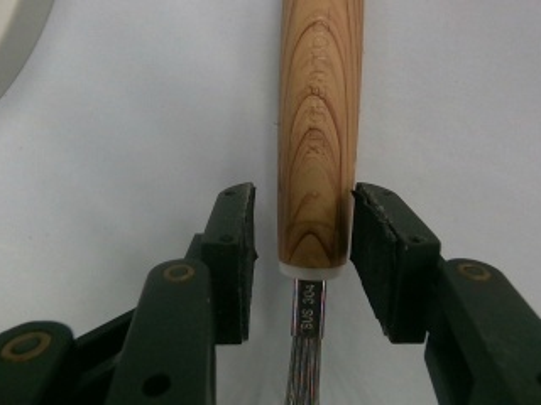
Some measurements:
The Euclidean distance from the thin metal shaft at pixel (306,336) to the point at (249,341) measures 4.6 centimetres.
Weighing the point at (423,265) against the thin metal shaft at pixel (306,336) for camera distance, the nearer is the point at (423,265).
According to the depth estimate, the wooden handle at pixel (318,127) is 10.0 centimetres from the camera.
